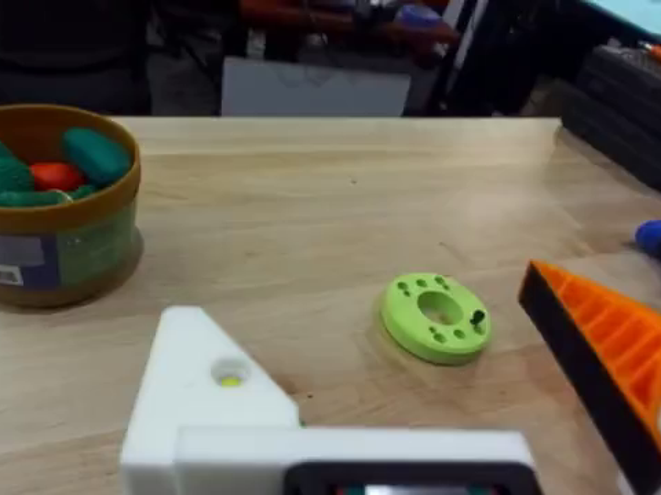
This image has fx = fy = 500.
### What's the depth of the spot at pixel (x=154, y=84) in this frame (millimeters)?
2397 millimeters.

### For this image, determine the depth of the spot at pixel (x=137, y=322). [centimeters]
36.3 centimeters.

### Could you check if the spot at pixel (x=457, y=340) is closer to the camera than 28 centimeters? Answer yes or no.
No.

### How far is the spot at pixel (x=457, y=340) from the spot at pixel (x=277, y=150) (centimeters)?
32.4 centimeters.

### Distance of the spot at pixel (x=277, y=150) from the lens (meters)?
0.604 meters.

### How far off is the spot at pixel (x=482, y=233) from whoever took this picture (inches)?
22.1 inches.

